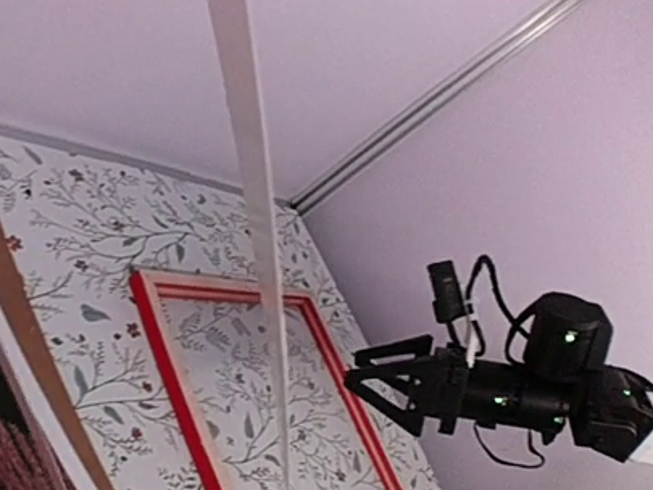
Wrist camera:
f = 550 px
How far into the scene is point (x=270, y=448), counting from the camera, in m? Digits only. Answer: 0.561
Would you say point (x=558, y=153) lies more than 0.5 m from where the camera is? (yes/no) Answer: Yes
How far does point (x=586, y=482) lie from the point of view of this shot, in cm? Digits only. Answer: 76.7
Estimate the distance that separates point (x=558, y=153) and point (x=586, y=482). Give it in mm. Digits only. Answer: 538
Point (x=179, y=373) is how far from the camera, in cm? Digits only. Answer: 49.3
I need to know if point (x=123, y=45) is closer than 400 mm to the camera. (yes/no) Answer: No
